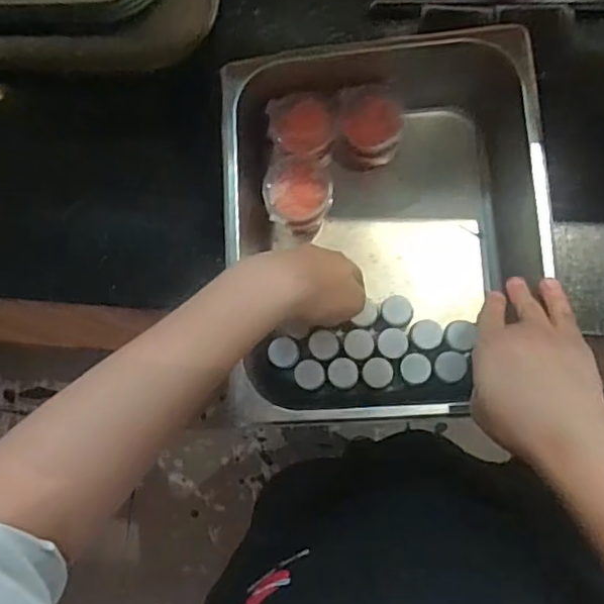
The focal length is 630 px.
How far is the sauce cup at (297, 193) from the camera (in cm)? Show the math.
Opposite edges: (301, 159), (301, 241)
Actual size ≈ 7.7 cm
Size in pixels = 241 - 159 = 82 px
Distance from the camera = focal length · actual size / size in pixels = 630 · 7.7 / 82 = 59.2 cm
